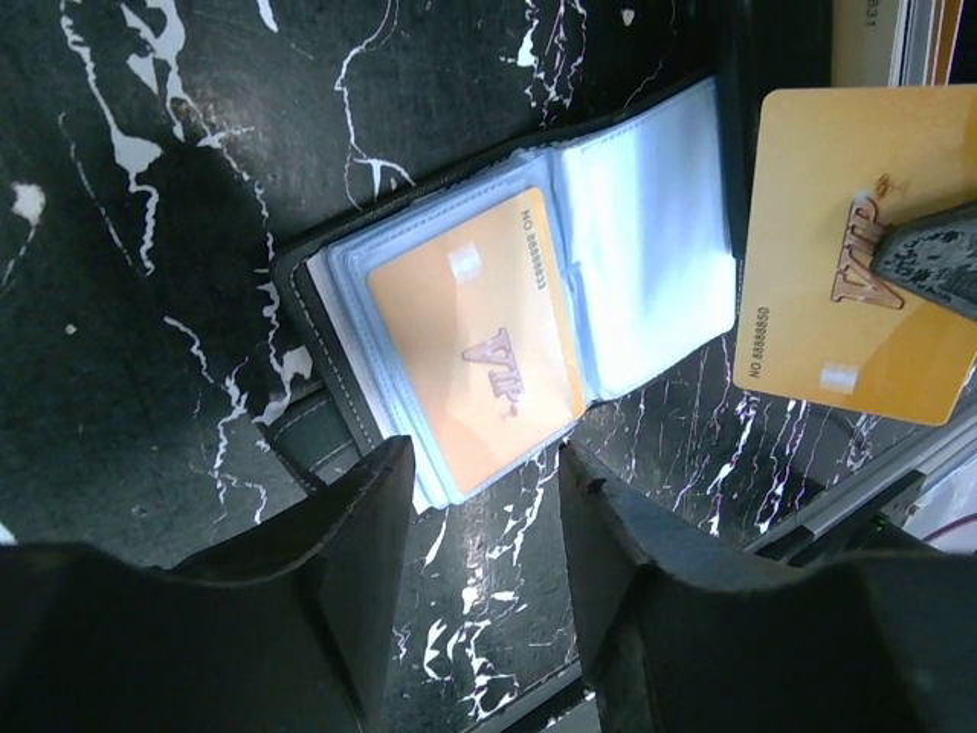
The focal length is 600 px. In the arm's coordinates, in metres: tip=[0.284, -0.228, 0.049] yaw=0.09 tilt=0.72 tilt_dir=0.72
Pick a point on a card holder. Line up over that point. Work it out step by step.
Card holder: pixel (641, 229)
Where the gripper would land: (427, 403)
Error right in the image ≈ 0.069 m
Error up in the image ≈ 0.042 m
Image right, in the arm's axes = (cos(yaw), sin(yaw)) = (cos(0.09), sin(0.09)) = (0.996, 0.090)
Image up, in the arm's axes = (-sin(yaw), cos(yaw)) = (-0.090, 0.996)
Move = error right · image right + error up · image up = 0.069 · (0.996, 0.090) + 0.042 · (-0.090, 0.996) = (0.065, 0.048) m
New position = tip + move = (0.284, -0.228) + (0.065, 0.048) = (0.349, -0.180) m
Distance to move = √(0.065² + 0.048²) = 0.081 m
Lined up before moving (within 0.02 m)? 0.081 ≥ 0.02, so no
